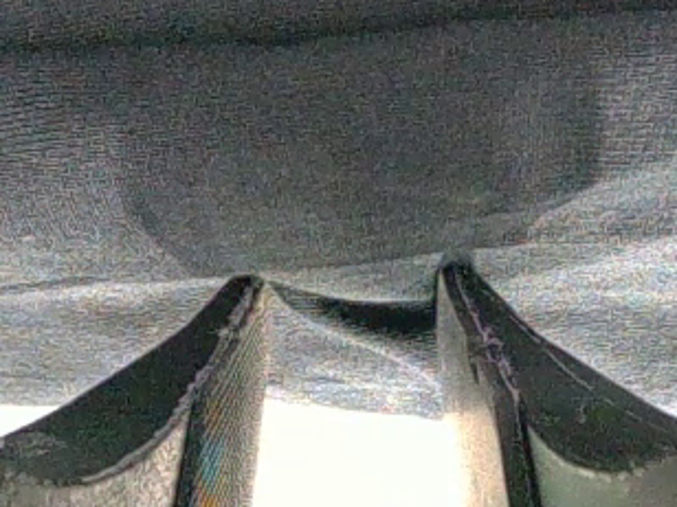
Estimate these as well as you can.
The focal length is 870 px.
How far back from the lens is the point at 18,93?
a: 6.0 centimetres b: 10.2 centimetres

b

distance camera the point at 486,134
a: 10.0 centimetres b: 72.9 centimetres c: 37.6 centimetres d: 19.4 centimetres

a

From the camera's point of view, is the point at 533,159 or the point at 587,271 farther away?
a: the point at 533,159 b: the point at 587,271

b

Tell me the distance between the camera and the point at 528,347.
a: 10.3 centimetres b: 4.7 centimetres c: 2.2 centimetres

a

